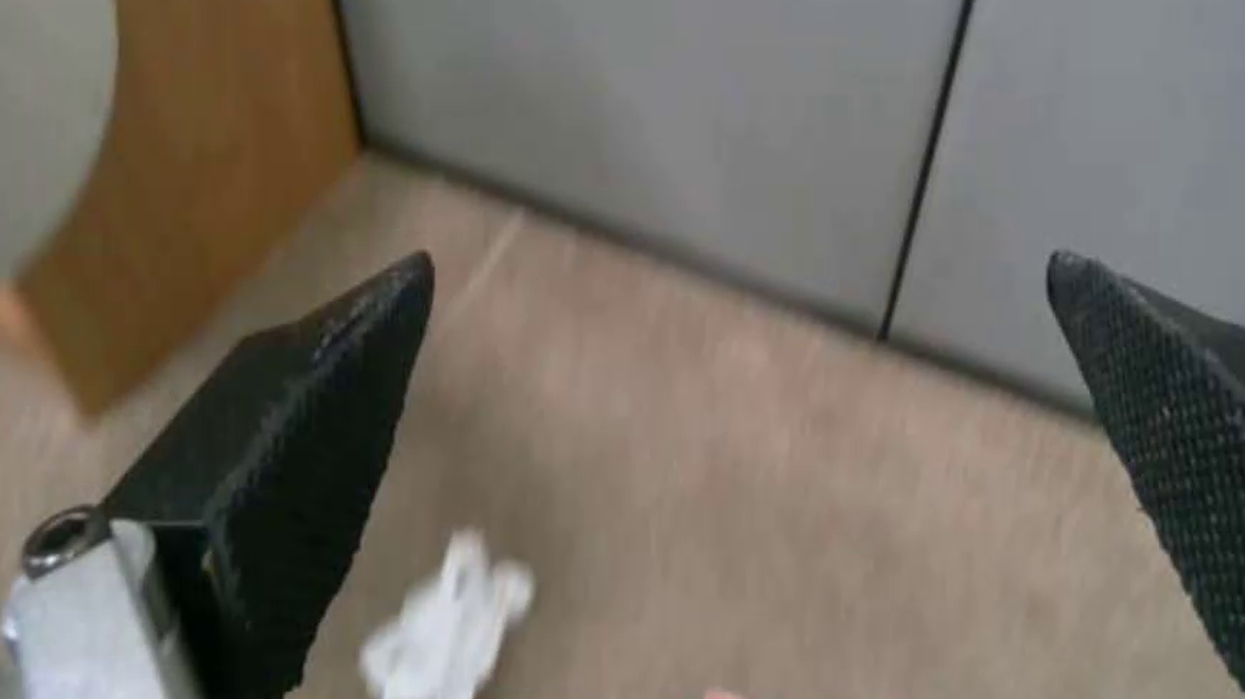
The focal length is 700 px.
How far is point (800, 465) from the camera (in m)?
0.481
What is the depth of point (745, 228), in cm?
61.5
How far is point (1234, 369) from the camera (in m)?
0.083
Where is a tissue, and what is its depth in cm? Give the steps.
Pixel: (445, 617)
Edges: (401, 607), (492, 672)
Apparent size = sqrt((492 - 401)**2 + (672 - 607)**2) = 112 px
Physical size ~ 6.2 cm
Distance = focal length * physical size / apparent size = 700 * 6.2 / 112 = 38.8 cm
